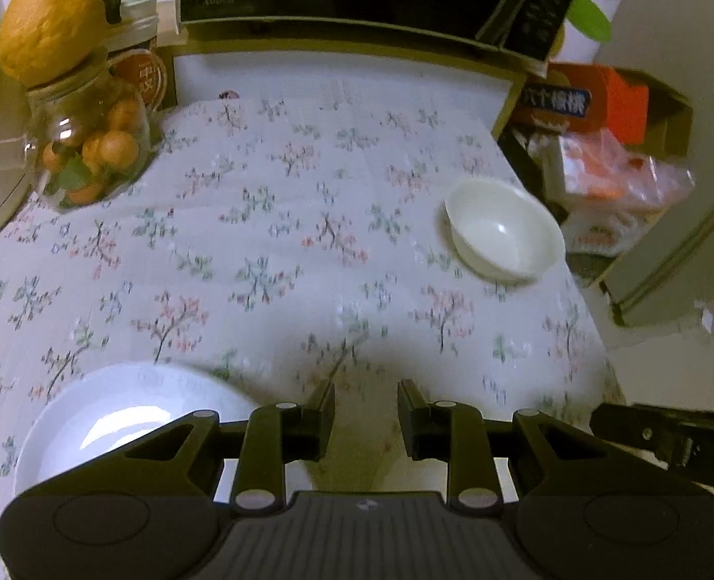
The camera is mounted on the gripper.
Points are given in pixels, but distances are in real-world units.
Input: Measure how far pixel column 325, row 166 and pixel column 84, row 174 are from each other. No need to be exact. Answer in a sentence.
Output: The distance of pixel column 325, row 166 from pixel column 84, row 174 is about 23 cm.
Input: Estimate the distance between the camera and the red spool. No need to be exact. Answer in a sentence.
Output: I can't see the red spool here.
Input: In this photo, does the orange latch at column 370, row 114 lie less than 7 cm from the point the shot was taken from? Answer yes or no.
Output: I can't answer that: there isn't an orange latch in the photo.
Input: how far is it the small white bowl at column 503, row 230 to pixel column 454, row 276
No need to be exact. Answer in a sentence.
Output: Measured in 3D, the distance from the small white bowl at column 503, row 230 to pixel column 454, row 276 is 9 cm.
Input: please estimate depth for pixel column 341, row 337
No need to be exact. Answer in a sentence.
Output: Relative to the camera, pixel column 341, row 337 sits at a depth of 26 cm.
